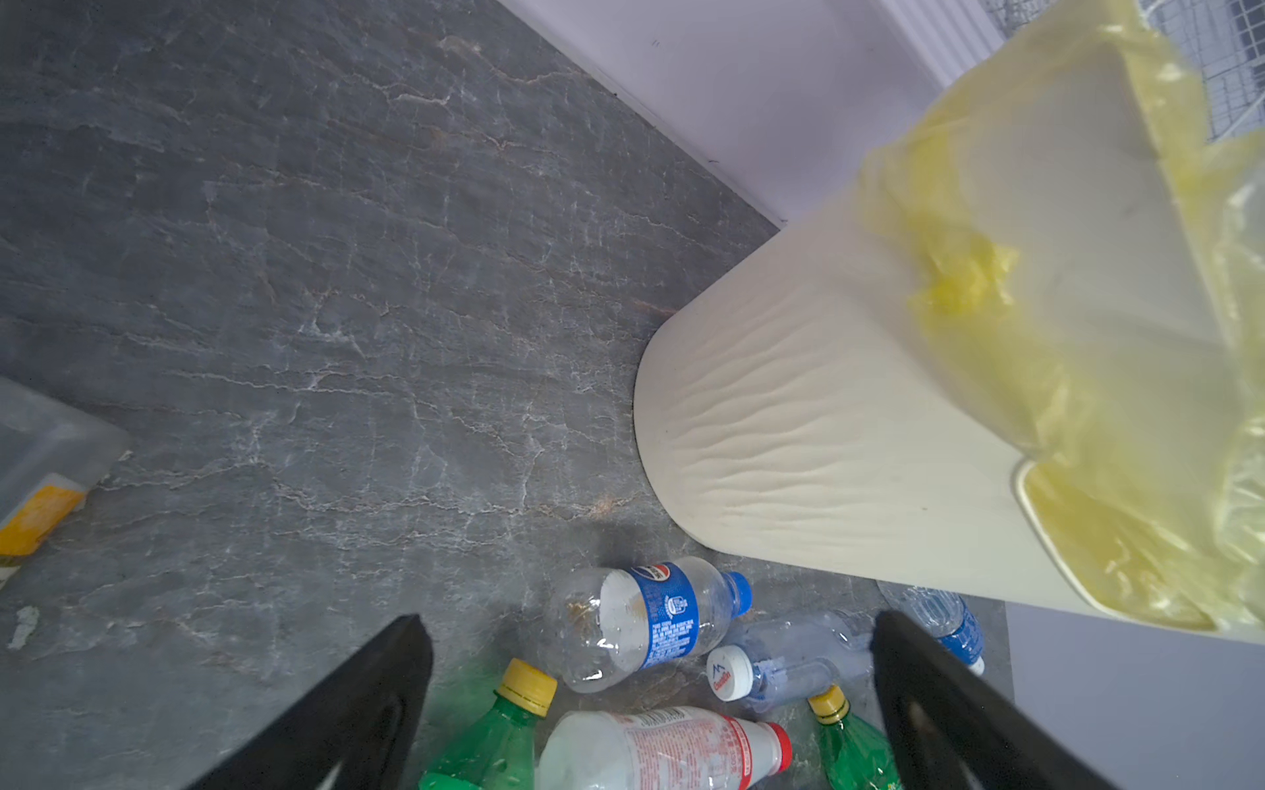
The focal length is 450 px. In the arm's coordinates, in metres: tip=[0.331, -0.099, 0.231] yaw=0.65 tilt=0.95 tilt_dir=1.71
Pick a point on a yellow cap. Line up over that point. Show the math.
Yellow cap: pixel (529, 686)
Going straight down, the gripper lands at: (431, 585)
Offset right in the image ~ 0.047 m
Offset up in the image ~ -0.049 m
Image right, in the arm's axes = (cos(yaw), sin(yaw)) = (cos(0.65), sin(0.65)) = (0.796, 0.605)
Image up, in the arm's axes = (-sin(yaw), cos(yaw)) = (-0.605, 0.796)
Move = offset right * image right + offset up * image up = 0.047 * (0.796, 0.605) + (-0.049) * (-0.605, 0.796) = (0.067, -0.011) m
Target = tip + move = (0.331, -0.099) + (0.067, -0.011) = (0.398, -0.110) m
Distance to move = sqrt(0.067**2 + (-0.011)**2) = 0.068 m
Lined up to begin with (within 0.02 m)? 0.068 >= 0.02, so no
